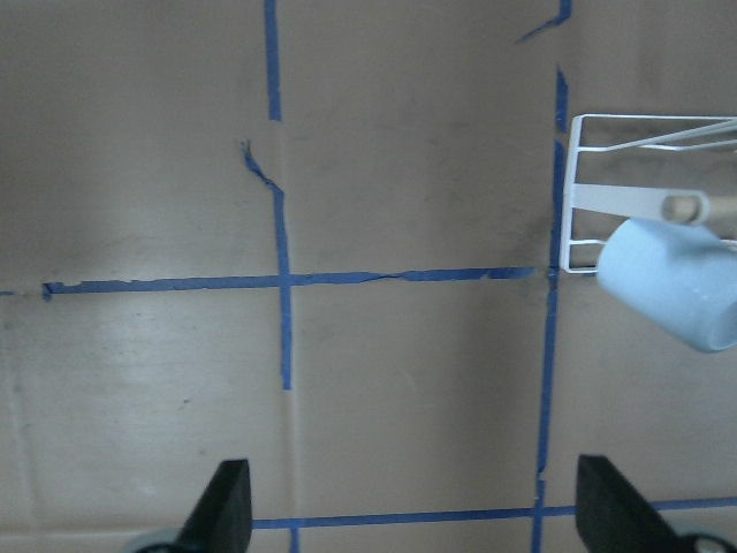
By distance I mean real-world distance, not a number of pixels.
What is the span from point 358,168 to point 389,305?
0.123m

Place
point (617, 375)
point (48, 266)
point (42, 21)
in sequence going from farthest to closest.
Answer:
1. point (617, 375)
2. point (48, 266)
3. point (42, 21)

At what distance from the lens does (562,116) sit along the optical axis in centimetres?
44.7

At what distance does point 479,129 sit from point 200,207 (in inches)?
9.60

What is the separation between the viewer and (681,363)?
497 millimetres

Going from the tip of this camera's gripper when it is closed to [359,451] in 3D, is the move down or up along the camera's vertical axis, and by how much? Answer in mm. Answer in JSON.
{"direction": "down", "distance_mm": 108}

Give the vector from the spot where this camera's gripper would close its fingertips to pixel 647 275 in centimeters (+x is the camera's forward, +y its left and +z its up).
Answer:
(18.6, -16.6, 5.8)

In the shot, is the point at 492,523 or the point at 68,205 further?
the point at 492,523

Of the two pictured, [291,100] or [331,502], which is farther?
[331,502]

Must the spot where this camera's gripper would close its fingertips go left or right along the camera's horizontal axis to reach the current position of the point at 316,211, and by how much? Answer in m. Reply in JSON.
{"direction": "left", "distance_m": 0.061}

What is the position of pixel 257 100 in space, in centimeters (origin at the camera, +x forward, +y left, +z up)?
(43.5, 9.6, 14.1)

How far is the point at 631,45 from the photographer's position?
1.435 ft

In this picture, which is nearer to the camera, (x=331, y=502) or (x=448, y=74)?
(x=448, y=74)

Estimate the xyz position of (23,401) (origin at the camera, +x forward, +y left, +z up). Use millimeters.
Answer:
(478, 317, -116)

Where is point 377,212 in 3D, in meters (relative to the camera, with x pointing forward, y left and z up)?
(0.458, -0.002, 0.052)

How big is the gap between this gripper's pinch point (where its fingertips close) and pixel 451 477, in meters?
0.382

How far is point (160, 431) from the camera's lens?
1.606 ft

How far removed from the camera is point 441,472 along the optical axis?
510 millimetres

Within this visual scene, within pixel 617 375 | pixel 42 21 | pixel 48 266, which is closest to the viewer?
pixel 42 21

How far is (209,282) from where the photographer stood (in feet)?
1.522

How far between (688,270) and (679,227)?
0.118ft

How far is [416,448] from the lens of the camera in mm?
504

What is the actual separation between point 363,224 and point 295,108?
110 mm

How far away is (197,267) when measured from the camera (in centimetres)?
46.1

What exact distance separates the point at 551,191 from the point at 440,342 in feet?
0.538

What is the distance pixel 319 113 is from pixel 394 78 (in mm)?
67

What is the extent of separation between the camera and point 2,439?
0.485m
